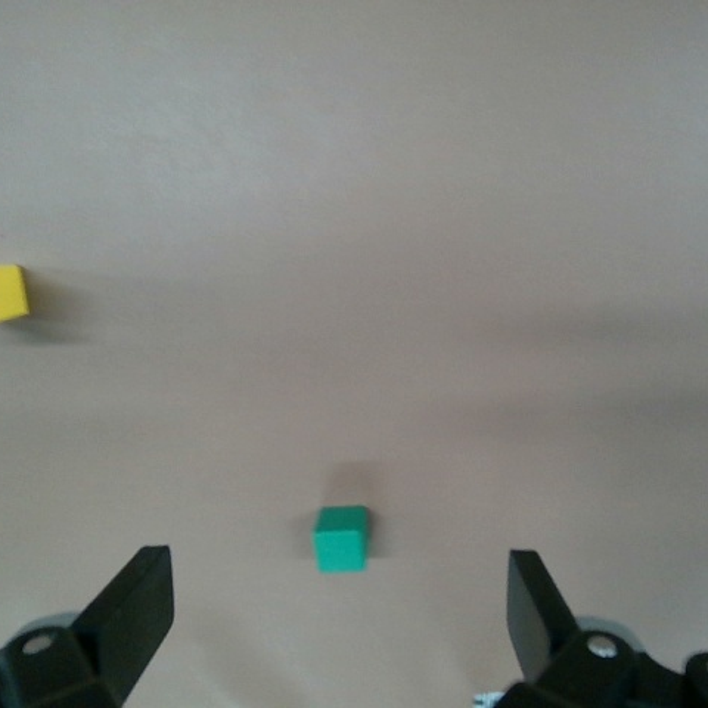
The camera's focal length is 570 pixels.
How far across, left or right, is the green cube at 339,537 from the jaws? In millimeters, please.
=> 31 mm left.
distance camera the green cube at 339,537
In millimeters, please.
=> 591 mm.
